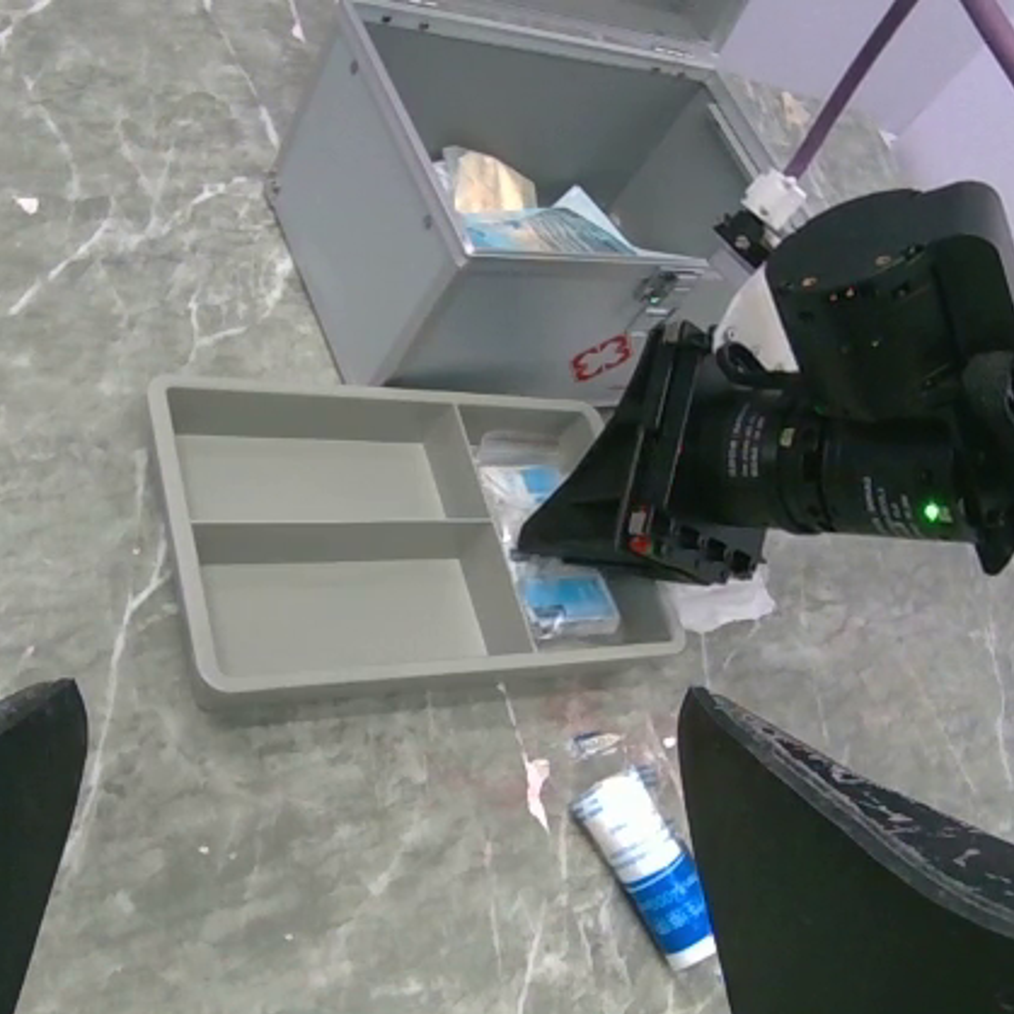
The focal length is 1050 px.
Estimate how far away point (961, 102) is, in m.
0.948
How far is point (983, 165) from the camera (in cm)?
93.2
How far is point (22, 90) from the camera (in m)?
0.524
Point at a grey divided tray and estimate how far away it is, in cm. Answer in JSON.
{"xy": [349, 591], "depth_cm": 46.5}
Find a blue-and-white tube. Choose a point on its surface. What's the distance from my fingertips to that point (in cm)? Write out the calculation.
Where the fingertips would meet: at (377, 710), depth ≈ 14.9 cm
Blue-and-white tube: at (618, 816), depth ≈ 43.9 cm
Forward = object depth − fingertip depth = 43.9 − 14.9 = 29.0 cm
Right of the fingertips ≈ 8.9 cm
Down from the fingertips ≈ 7.9 cm
Distance = √(forward² + right² + down²) = √(29.0² + 8.9² + 7.9²) = 31.3 cm
